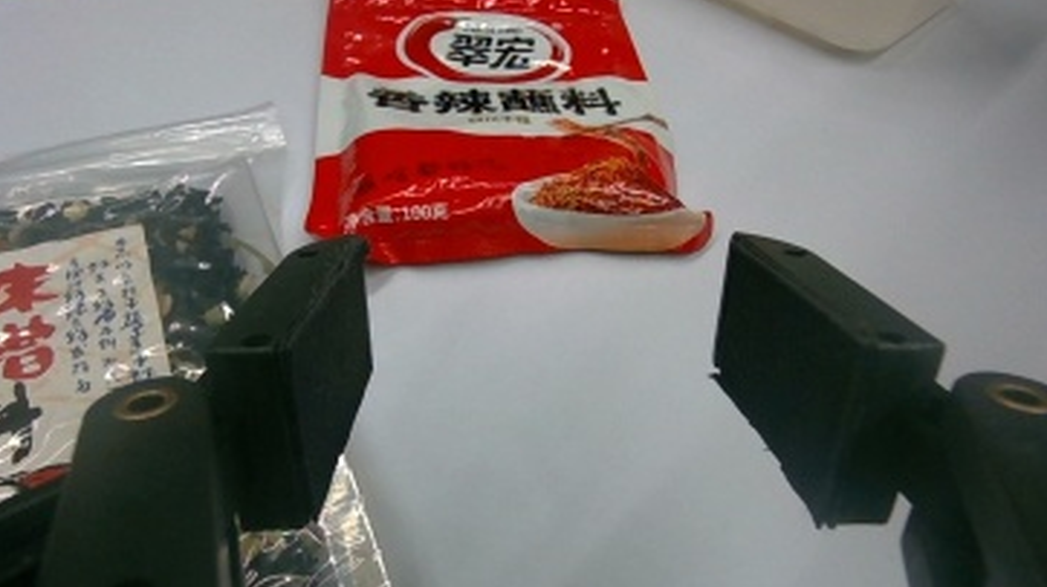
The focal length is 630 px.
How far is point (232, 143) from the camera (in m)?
0.258
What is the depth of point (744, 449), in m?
0.189
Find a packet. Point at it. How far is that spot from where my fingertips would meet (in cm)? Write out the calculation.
Where the fingertips would meet: pixel (534, 282), depth ≈ 10.8 cm
Packet: pixel (496, 143), depth ≈ 24.5 cm
Ahead = object depth - fingertip depth = 24.5 - 10.8 = 13.7 cm
Right of the fingertips ≈ -0.9 cm
Down from the fingertips ≈ -6.0 cm
Total distance = √(ahead² + right² + down²) = √(13.7² + (-0.9)² + (-6.0)²) = 15.0 cm
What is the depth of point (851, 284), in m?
0.089
